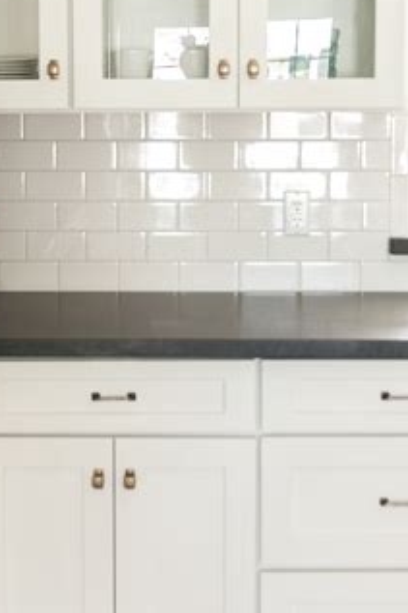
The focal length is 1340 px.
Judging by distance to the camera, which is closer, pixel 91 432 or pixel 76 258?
pixel 91 432

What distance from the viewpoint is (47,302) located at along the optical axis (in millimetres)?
3413

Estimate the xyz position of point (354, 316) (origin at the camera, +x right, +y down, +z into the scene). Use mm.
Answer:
(363, 22, 3229)

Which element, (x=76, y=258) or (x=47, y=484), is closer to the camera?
(x=47, y=484)

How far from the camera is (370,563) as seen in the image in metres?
3.03

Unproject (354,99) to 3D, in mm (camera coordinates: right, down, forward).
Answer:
(361, -496, 3186)

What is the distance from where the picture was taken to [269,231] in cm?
355

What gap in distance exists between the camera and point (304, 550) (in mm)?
3022

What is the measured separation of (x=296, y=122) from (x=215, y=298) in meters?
0.52

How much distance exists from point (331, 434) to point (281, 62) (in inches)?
35.2

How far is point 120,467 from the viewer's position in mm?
2990

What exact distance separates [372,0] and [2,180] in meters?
1.08

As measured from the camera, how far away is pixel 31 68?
10.5 ft

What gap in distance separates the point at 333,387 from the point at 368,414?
0.10 metres

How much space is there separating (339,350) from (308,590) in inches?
21.9

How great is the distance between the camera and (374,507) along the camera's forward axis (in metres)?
3.01

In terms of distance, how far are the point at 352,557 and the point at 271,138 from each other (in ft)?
3.71

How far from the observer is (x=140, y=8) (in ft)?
10.5

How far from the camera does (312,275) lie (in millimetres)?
3570

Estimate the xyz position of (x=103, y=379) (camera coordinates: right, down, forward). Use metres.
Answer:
(-0.22, 0.16, 2.97)
